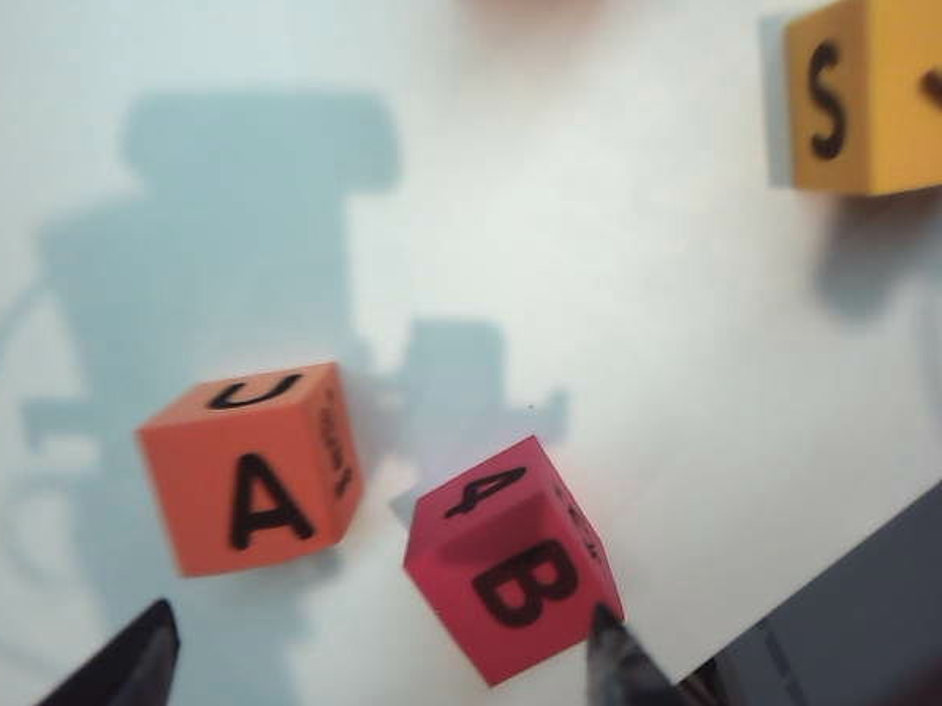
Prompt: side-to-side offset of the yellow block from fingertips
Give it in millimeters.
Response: Close to 110 millimetres right.

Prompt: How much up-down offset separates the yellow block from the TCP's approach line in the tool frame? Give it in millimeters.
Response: Move 55 millimetres up.

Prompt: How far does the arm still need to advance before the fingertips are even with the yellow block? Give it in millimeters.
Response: The yellow block: 126 millimetres.

